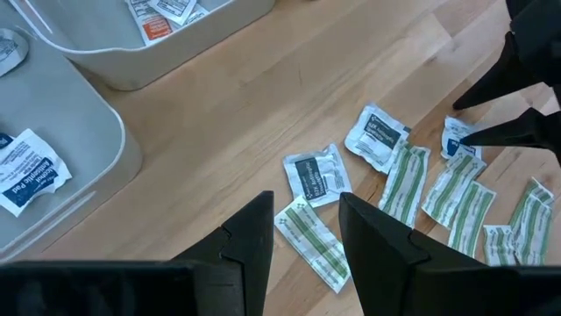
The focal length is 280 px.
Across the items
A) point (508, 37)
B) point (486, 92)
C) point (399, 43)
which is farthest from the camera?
point (399, 43)

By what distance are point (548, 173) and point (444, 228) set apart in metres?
0.157

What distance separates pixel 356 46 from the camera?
0.288m

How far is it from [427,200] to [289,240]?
0.476 feet

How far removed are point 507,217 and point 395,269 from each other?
320 mm

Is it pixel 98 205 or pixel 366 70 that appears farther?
pixel 366 70

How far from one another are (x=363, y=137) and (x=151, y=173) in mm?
192

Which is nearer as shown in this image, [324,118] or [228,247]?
[228,247]

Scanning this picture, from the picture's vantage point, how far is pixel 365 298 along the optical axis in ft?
0.267

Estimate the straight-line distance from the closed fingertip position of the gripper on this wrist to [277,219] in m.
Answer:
0.139

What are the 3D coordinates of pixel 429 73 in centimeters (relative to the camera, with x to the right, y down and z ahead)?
(15.8, -9.4, 30.4)

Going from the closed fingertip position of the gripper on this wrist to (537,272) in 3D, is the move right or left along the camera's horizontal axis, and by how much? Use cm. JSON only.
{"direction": "right", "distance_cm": 2.2}

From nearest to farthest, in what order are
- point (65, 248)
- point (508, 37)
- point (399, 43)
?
point (65, 248), point (508, 37), point (399, 43)

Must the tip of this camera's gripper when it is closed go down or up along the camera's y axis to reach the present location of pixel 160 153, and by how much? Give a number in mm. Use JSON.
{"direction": "up", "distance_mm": 25}

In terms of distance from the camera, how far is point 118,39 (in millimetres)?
233

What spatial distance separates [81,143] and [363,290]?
9.12 inches

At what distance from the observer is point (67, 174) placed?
21.0 centimetres

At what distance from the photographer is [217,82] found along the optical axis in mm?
251

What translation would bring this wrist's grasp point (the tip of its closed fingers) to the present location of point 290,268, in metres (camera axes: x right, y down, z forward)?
(-0.003, 0.073, 0.133)

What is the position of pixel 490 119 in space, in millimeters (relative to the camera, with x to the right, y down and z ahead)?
(232, -45, 313)

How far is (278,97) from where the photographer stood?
26.2 centimetres

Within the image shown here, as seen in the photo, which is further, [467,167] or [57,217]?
[467,167]

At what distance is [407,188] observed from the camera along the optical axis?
0.900 feet

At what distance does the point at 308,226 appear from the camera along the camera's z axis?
0.815 feet

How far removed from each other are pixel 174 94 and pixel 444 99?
27.4 cm

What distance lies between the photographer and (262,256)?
0.082 metres

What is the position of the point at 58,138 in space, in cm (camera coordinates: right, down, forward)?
(-17.3, -1.7, 21.6)
